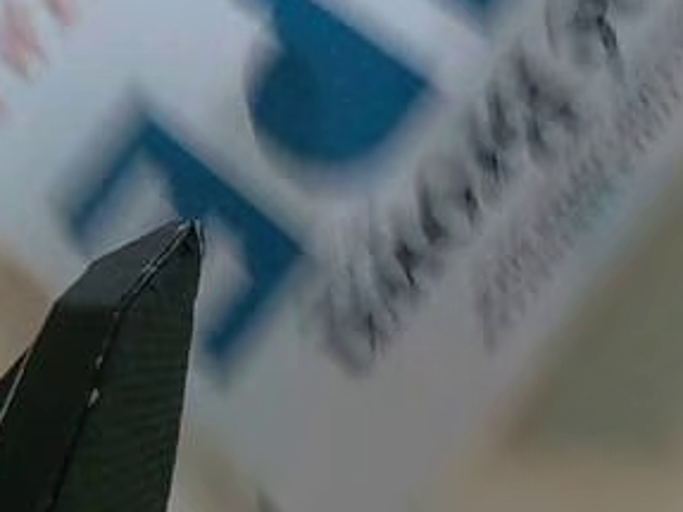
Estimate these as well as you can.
The photo places pixel (x=177, y=229) at a depth of 0.108 meters.
The photo places pixel (x=70, y=377) at a depth of 0.080 meters.
The photo places pixel (x=89, y=396) at a depth of 0.078 meters.
The photo places pixel (x=186, y=336) at a depth of 0.107 meters.
